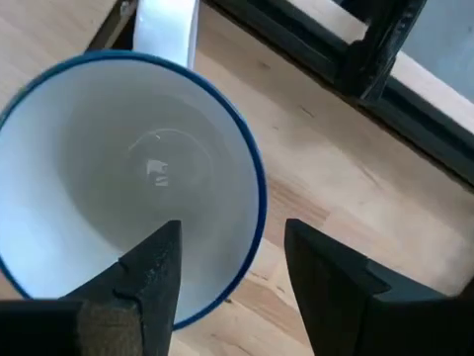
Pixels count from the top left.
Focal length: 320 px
My camera shows the handle near (165,33); should I move up or down in this frame to point straight at it?
=> up
Does the end effector need a leftward or rightward shift to align with the handle near (165,33)?
=> left
Measured only along the gripper's pointing direction, how far away from the fingertips is the handle near (165,33), in millimeters? No need to be exact.
=> 11 mm
In the image seen by the wrist camera, must the arm shift upward or downward to aim at the white mug near (99,138)?
=> up
Where does the white mug near (99,138) sit laterally compared with the fingertips, in millimeters? No need to be exact.
=> left 46 mm
How far forward along the gripper's axis does the white mug near (99,138) sit relative to the gripper's fingertips, in millimeters? No need to be exact.
=> 10 mm
